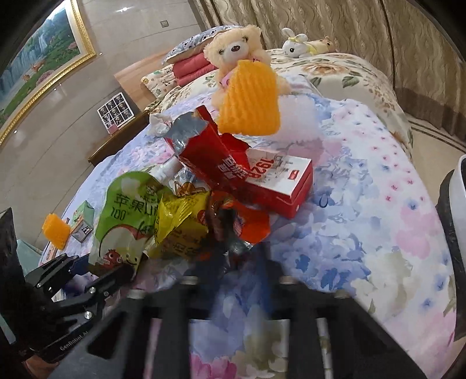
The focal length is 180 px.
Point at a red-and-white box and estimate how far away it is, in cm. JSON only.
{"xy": [279, 182], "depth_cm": 14.4}
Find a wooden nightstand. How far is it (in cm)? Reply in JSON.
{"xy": [114, 142], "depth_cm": 92.2}
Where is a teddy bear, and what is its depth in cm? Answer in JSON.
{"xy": [229, 54], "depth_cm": 27.9}
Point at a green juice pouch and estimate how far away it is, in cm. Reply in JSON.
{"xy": [127, 220], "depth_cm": 13.6}
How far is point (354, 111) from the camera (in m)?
0.235
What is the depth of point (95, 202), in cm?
32.9
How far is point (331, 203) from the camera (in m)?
0.145
